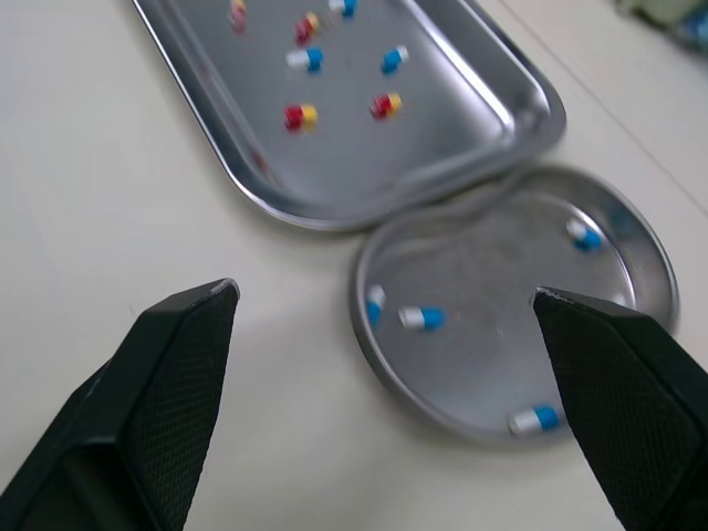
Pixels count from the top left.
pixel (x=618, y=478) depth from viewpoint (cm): 7.1
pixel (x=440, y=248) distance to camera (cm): 21.8
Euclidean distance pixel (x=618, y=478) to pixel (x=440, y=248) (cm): 15.4
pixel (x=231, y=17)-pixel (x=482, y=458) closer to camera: pixel (x=482, y=458)
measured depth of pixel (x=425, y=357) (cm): 19.1
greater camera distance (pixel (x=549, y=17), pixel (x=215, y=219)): pixel (x=549, y=17)
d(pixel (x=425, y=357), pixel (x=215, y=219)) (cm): 11.4
